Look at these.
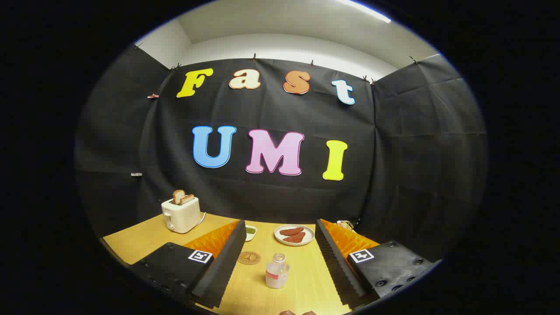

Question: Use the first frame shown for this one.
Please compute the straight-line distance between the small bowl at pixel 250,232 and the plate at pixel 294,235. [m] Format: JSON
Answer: {"value_m": 0.218}

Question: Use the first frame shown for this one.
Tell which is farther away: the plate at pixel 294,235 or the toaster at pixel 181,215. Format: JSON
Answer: {"value": "plate"}

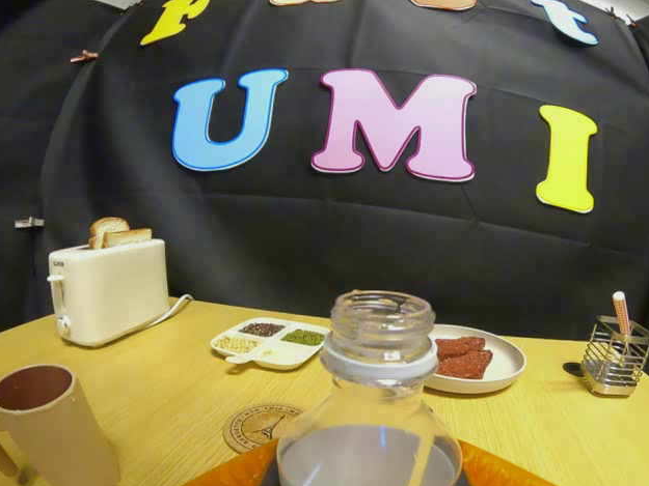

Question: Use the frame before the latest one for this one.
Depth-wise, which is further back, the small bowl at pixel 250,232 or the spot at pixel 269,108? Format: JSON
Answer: {"value": "spot at pixel 269,108"}

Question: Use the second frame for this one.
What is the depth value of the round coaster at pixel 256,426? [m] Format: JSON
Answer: {"value_m": 0.251}

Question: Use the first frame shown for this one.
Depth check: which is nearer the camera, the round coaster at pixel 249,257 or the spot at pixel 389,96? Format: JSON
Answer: {"value": "round coaster at pixel 249,257"}

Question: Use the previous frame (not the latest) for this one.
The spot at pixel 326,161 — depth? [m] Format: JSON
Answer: {"value_m": 0.905}

